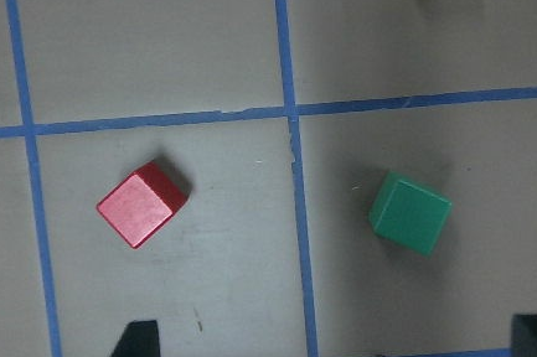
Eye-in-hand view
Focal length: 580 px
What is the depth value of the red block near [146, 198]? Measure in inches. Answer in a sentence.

Along the camera's viewing axis, the red block near [146, 198] is 18.7 inches out.

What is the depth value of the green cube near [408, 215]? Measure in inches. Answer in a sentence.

Along the camera's viewing axis, the green cube near [408, 215] is 18.4 inches out.

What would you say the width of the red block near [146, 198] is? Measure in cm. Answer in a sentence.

A gripper closing on the red block near [146, 198] needs an opening of about 6.2 centimeters.

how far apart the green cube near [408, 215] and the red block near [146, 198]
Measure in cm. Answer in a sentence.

As the crow flies, the green cube near [408, 215] to the red block near [146, 198] is 21.5 centimeters.

